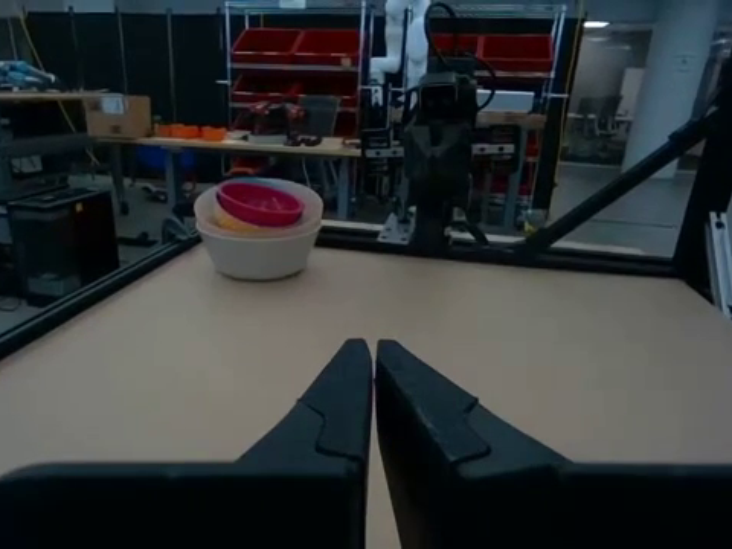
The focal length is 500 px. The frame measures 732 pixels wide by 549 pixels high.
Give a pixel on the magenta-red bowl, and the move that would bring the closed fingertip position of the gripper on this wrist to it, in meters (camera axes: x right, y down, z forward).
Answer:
(260, 202), offset (-0.146, -0.117, 0.547)

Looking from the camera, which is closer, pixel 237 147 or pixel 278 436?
pixel 278 436

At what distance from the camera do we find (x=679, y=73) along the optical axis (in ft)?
15.202

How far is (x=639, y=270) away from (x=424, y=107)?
0.406 meters

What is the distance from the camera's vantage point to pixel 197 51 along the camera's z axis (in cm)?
376.5

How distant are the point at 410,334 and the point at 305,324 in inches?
4.49

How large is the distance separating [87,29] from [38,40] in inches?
19.96

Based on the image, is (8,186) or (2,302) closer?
(2,302)

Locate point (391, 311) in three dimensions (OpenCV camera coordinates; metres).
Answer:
(0.028, 0.044, 0.580)

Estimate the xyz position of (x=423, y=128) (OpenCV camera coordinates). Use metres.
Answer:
(0.066, -0.171, 0.588)

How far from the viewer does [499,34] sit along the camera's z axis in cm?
342.9

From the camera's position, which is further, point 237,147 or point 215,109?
point 215,109

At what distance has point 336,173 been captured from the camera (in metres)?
3.196

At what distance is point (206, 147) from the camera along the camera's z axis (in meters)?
2.753

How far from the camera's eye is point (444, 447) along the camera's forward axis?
2.46 inches

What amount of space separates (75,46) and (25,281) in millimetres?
2606

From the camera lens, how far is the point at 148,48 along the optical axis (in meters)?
3.852

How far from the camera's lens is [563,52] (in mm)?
3566
